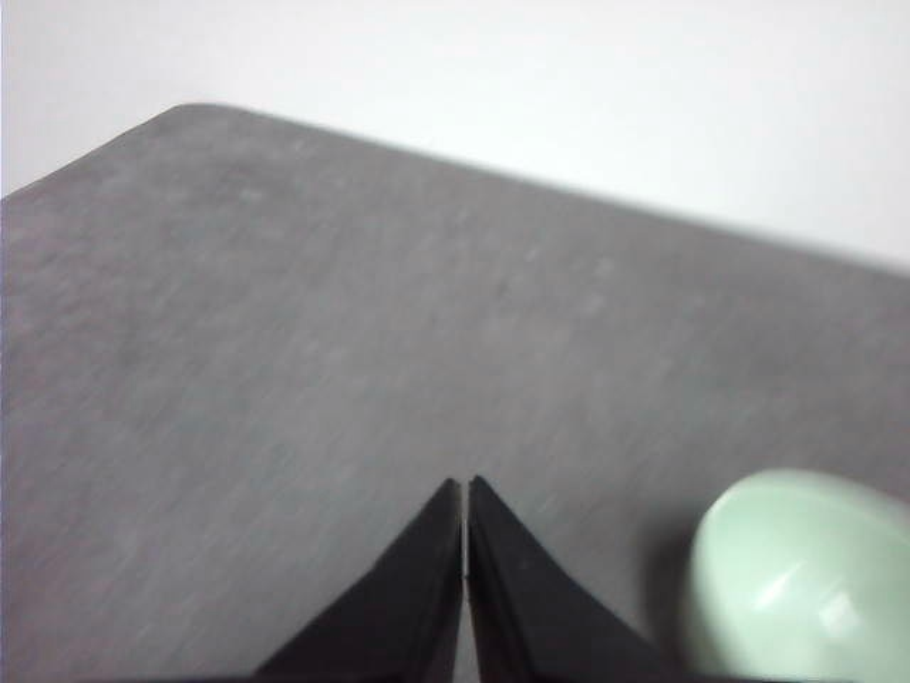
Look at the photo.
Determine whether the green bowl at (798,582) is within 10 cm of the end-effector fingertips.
No.

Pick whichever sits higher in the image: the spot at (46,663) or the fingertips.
The fingertips.

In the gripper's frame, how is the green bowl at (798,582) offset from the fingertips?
14.7 cm right; 13.1 cm down; 12.8 cm forward.

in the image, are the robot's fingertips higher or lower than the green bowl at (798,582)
Higher.

